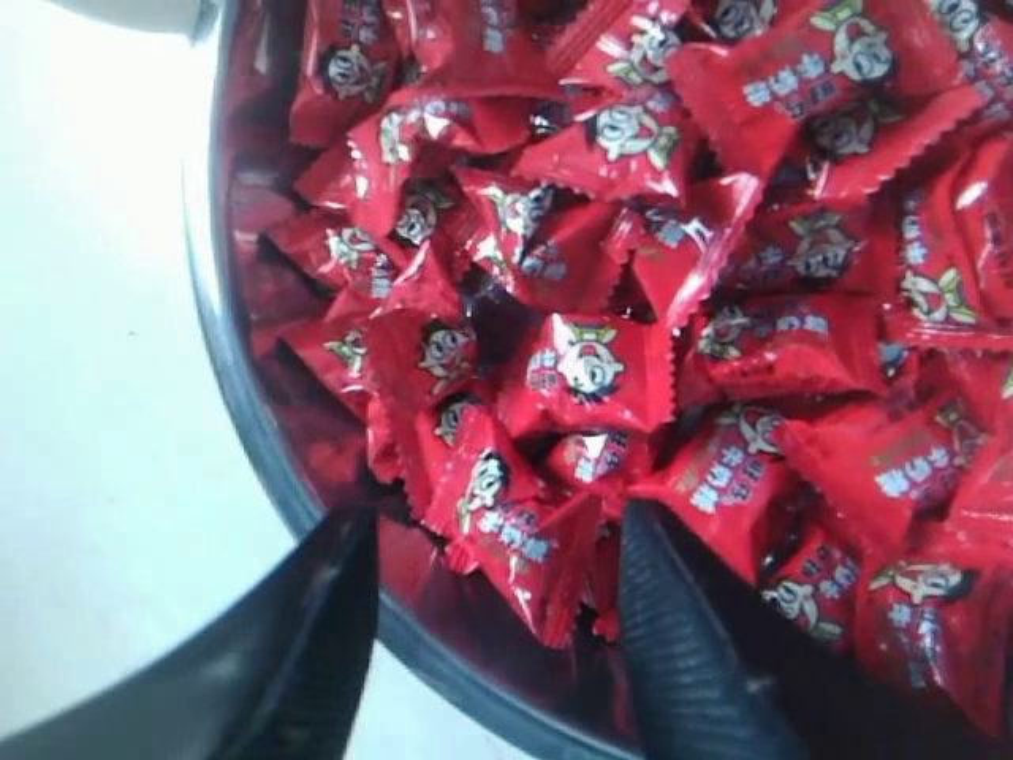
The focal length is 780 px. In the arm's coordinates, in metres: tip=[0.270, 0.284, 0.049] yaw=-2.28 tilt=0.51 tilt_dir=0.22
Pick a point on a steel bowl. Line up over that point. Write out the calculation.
Steel bowl: at (239, 382)
Spot straight below the gripper: (570, 501)
Gap right in the image ≈ -0.071 m
Gap up in the image ≈ 0.020 m
Image right, in the arm's axes = (cos(yaw), sin(yaw)) = (cos(-2.28), sin(-2.28)) = (-0.651, -0.759)
Image up, in the arm's axes = (-sin(yaw), cos(yaw)) = (0.759, -0.651)
Move = gap right × image right + gap up × image up = -0.071 × (-0.651, -0.759) + 0.020 × (0.759, -0.651) = (0.061, 0.041) m
New position = tip + move = (0.270, 0.284) + (0.061, 0.041) = (0.331, 0.325) m
Distance to move = √(0.061² + 0.041²) = 0.073 m
Lined up to begin with (within 0.02 m)? 0.073 ≥ 0.02, so no
